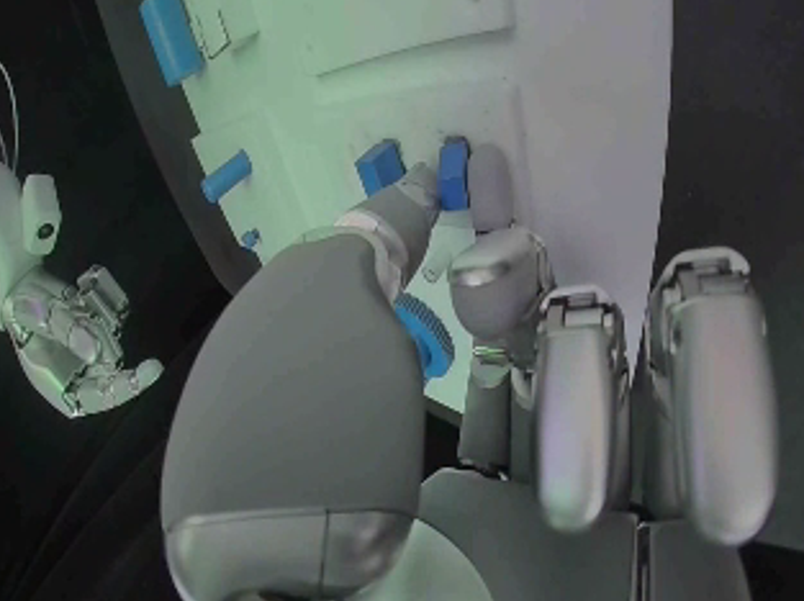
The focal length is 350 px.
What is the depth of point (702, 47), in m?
0.082
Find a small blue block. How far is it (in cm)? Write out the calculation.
Location: (381, 168)
Edge pixels: (360, 177), (400, 155)
Span in pixels = √((400 − 360)² + (177 − 155)²) = 46 px
True span ≈ 1.9 cm
Depth = focal length × true span / span in pixels = 350 × 1.9 / 46 = 14.5 cm
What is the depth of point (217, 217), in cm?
40.1
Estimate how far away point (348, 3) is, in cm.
12.5
